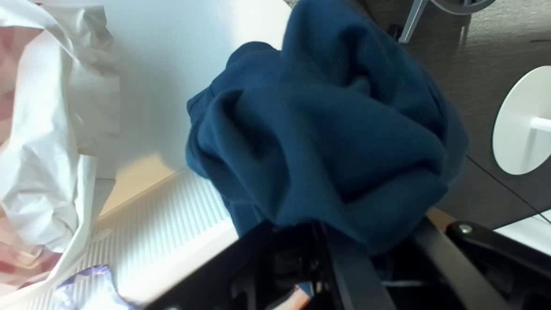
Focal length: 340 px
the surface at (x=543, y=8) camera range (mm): 1494
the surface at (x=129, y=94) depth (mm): 391
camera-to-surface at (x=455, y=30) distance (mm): 1384
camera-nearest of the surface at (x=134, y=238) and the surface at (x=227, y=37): surface at (x=134, y=238)
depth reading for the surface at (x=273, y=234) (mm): 109
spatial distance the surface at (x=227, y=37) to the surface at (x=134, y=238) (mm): 252
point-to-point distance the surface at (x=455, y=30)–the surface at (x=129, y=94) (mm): 1413
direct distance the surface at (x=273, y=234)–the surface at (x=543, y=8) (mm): 1948
